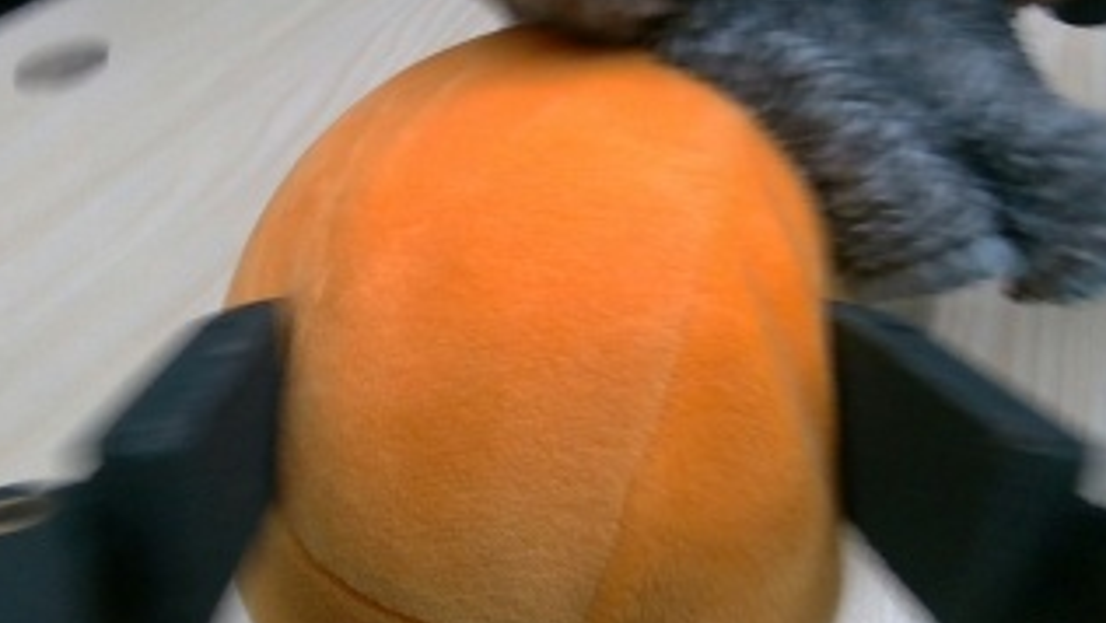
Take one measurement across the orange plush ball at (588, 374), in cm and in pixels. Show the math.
Physical size ~ 6.0 cm
Endpoints: (288, 374), (831, 374)
Size in the image = 831 - 288 = 543 px
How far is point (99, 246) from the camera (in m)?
0.291
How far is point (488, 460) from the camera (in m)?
0.073
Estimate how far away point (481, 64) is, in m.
0.095
